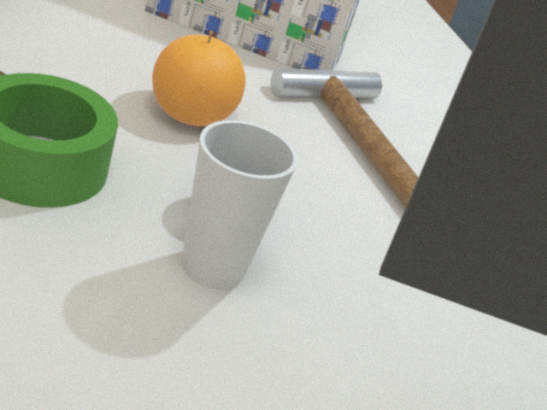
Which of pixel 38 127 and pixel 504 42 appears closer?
pixel 504 42

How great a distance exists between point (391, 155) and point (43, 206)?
30.9cm

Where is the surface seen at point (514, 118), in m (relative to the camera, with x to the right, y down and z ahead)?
(0.116, -0.042, 0.483)

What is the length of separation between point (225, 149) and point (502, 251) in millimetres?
237

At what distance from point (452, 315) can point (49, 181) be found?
31.2cm

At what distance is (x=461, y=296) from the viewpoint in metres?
0.543

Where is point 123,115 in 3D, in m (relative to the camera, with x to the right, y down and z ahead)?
(-0.128, -0.076, 0.851)

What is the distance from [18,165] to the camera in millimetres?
700

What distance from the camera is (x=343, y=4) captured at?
37.76 inches

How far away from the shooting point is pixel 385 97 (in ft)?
3.311

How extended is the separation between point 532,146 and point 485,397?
0.836 ft

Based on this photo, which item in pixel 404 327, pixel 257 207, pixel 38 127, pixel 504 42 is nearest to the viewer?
pixel 504 42

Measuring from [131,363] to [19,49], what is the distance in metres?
0.385

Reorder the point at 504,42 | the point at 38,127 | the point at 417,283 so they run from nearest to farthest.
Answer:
the point at 504,42 < the point at 417,283 < the point at 38,127

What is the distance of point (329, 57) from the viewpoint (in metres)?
0.991

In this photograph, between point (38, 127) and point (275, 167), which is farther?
point (38, 127)

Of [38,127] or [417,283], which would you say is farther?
[38,127]

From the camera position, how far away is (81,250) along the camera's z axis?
0.696 meters

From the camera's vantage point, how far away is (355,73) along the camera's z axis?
0.974m

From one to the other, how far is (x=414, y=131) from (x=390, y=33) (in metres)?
0.213

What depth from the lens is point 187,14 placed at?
1.009 m

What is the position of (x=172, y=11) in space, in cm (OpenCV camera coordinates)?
(-10.2, -19.6, 101.3)

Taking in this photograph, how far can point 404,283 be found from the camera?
1.795 feet
